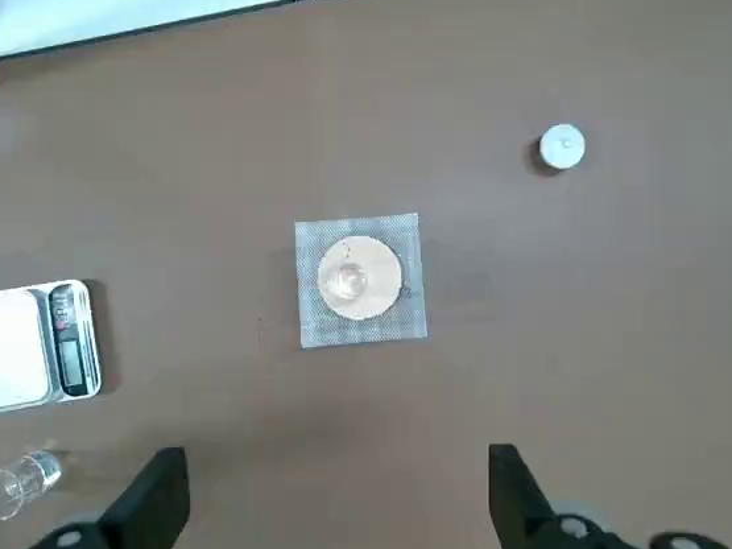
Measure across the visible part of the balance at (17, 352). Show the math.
Physical size ≈ 14.4 cm
Edges: (7, 291), (26, 407)
Size in pixels = √((26 − 7)² + (407 − 291)²) = 118 px
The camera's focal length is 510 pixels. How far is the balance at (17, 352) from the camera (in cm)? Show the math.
Distance from the camera = focal length × physical size / size in pixels = 510 × 14.4 / 118 = 62.2 cm
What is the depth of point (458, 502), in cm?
62.8
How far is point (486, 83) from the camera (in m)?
0.632
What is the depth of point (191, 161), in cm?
64.8
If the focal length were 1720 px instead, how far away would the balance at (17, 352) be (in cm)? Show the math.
Distance from the camera = focal length × physical size / size in pixels = 1720 × 14.4 / 118 = 209.9 cm
